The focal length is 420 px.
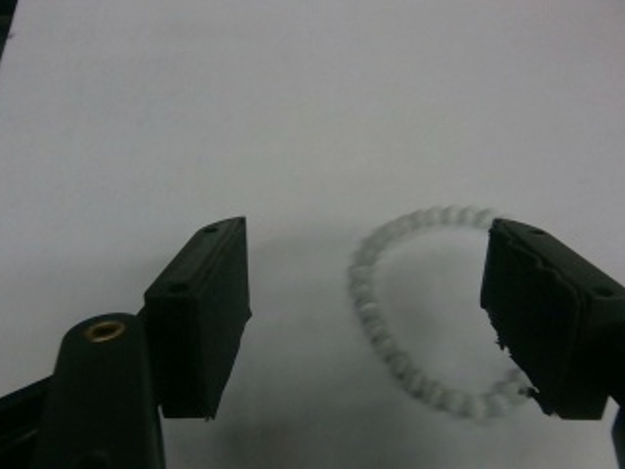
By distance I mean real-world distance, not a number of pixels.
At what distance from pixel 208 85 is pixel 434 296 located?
0.116 m

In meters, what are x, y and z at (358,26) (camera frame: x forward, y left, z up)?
(0.189, -0.021, 0.094)

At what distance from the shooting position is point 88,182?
13.9 cm

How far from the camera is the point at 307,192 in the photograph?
5.53 inches

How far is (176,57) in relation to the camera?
0.173 meters

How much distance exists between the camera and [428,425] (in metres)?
0.105

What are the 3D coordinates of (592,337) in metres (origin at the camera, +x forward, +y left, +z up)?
(0.064, -0.044, -0.016)

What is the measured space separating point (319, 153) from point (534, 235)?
0.272ft

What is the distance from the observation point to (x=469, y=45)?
186 mm

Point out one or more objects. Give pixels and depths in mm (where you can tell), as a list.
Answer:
- bead ring (383, 323)
- white table (305, 96): 164 mm

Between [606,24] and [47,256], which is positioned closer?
[47,256]

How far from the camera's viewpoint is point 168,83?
0.165 meters

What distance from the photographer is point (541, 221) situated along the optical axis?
13.8cm

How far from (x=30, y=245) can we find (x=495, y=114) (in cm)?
16.8

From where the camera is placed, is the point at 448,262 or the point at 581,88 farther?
the point at 581,88

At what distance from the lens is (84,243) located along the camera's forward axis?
5.03 inches

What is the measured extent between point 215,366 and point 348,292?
0.056 m

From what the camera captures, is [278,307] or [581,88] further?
[581,88]
